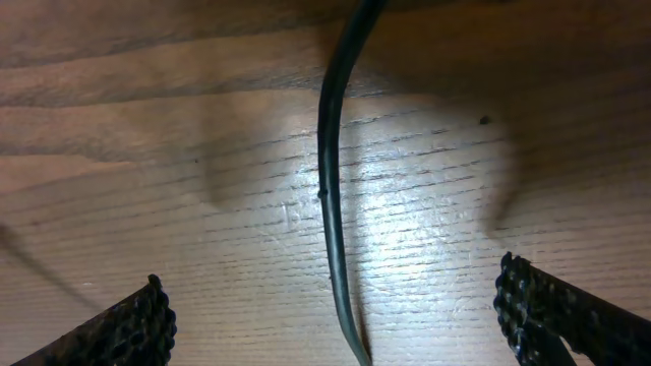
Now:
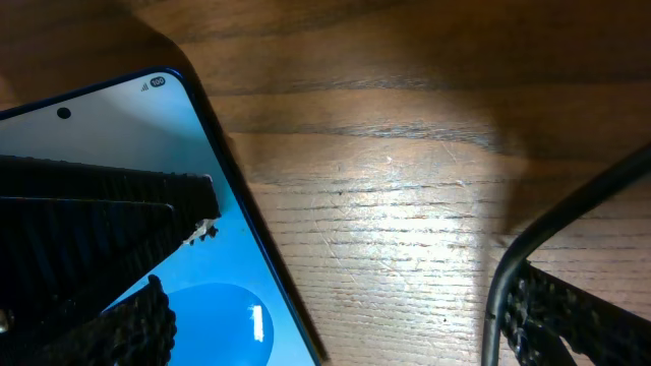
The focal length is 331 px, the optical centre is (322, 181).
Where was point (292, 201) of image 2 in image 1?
[149, 176]
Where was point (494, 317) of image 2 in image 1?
on the gripper
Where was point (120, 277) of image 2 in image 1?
moved
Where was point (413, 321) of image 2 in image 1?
[300, 284]
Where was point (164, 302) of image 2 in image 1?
on the gripper
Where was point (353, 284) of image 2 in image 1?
[234, 255]
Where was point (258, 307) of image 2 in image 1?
hidden
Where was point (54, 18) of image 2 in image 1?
out of view
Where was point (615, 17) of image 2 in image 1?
out of view
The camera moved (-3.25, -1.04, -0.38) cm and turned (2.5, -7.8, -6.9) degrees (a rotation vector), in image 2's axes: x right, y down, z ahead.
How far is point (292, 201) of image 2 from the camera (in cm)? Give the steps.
In image 1: (149, 176)
Lens distortion: small
Corrected for the turn = (149, 176) rotated by (-2.5, 7.8, 6.9) degrees = (204, 173)
Shift in x = 204 - 292 = -88 px
Pixels from centre = 204 - 322 = -118 px
Depth = (focal length * move right - pixels from centre * move ahead) / shift = (331 * (-3.25) - (-118) * (-0.38)) / (-88) = (-1075.75 - 44.84) / (-88) = -1120.59 / (-88) = 12.7 cm
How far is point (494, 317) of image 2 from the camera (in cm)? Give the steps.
In image 1: it moves with the camera, so can't triangulate
Estimated depth ~ 8.7 cm
